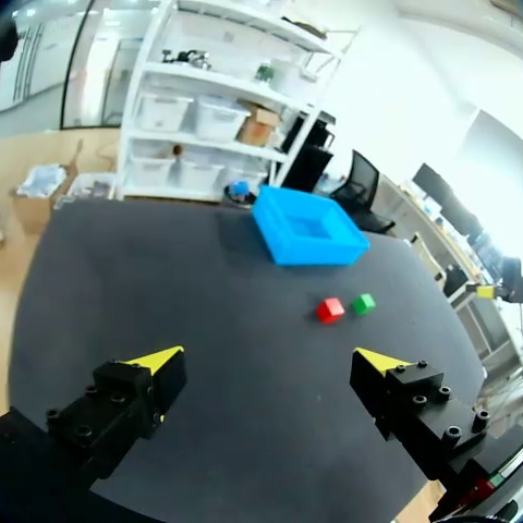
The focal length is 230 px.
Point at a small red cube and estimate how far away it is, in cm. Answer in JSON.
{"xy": [329, 311], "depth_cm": 36.0}
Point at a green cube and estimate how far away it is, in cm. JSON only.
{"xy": [363, 304], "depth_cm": 41.5}
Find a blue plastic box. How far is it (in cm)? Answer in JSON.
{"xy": [305, 228], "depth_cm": 55.3}
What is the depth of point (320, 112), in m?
1.556
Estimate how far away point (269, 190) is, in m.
0.475
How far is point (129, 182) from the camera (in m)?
1.247
